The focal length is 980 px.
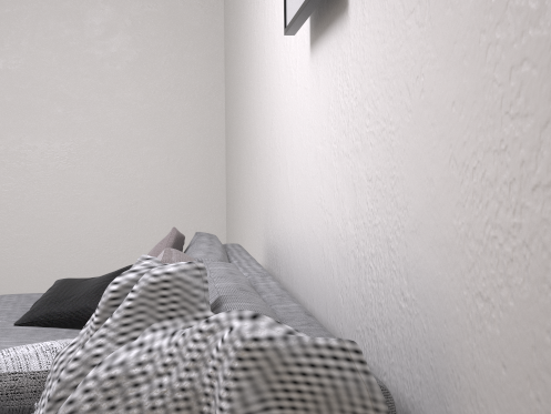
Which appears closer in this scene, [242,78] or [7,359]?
[7,359]

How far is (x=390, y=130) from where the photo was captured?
1.64m

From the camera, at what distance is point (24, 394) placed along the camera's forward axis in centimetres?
190

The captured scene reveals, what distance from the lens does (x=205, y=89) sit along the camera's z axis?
7.40 metres

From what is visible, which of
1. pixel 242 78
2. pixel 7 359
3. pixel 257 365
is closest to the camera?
pixel 257 365

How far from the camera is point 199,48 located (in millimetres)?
7388

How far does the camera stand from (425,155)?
1412 millimetres

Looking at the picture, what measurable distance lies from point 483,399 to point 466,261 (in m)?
0.17

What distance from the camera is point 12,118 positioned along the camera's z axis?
7.26 metres

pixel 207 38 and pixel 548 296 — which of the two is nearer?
pixel 548 296

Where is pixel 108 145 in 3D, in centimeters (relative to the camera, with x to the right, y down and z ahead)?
(-126, -46, 734)

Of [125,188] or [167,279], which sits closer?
[167,279]

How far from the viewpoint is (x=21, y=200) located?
7.28 metres

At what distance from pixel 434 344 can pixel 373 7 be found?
67cm

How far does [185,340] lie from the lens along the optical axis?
1.30m

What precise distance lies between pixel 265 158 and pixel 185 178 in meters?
3.47

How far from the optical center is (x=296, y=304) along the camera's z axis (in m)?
2.02

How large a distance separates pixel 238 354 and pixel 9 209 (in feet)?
20.9

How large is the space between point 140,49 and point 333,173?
17.5 feet

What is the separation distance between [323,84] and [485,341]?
132 centimetres

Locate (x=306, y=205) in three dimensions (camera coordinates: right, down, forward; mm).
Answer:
(85, -4, 2728)

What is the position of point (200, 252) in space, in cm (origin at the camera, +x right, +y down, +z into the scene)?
(-23, 14, 302)

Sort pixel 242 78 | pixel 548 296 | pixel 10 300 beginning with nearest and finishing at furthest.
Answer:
pixel 548 296, pixel 10 300, pixel 242 78
